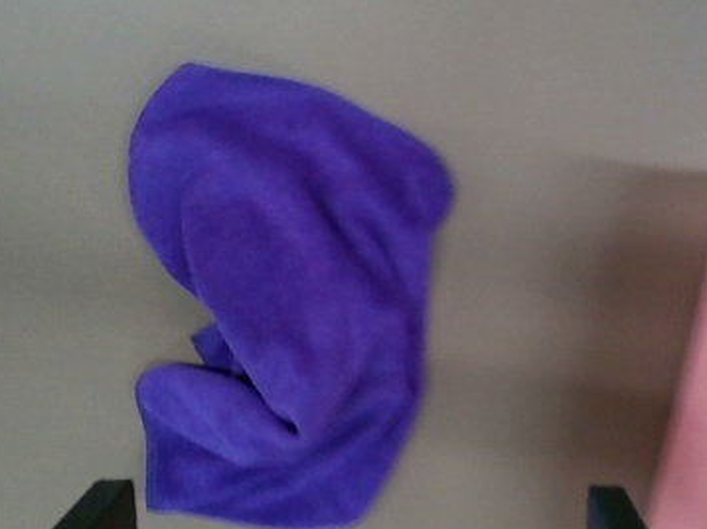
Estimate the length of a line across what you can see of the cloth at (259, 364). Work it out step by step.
Physical span ≈ 24.0 cm
Edges: (235, 520), (304, 85)
Span in pixels = √((304 - 235)² + (520 - 85)²) = 440 px
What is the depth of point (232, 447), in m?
0.39
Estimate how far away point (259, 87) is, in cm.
37.4
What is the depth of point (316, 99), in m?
0.38
